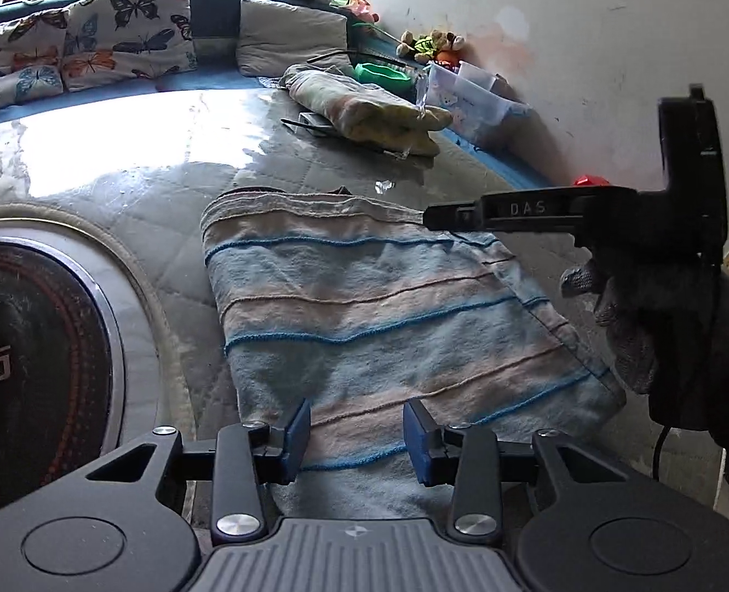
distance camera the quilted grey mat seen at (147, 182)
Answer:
278 millimetres.
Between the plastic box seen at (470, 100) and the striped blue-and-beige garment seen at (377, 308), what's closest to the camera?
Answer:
The striped blue-and-beige garment.
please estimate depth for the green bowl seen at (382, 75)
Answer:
1640 millimetres.
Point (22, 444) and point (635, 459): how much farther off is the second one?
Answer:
102 millimetres.
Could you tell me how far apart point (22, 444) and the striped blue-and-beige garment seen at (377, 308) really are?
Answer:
195 millimetres.
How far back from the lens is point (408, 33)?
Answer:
1790 millimetres.
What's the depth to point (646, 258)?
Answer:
166 millimetres.
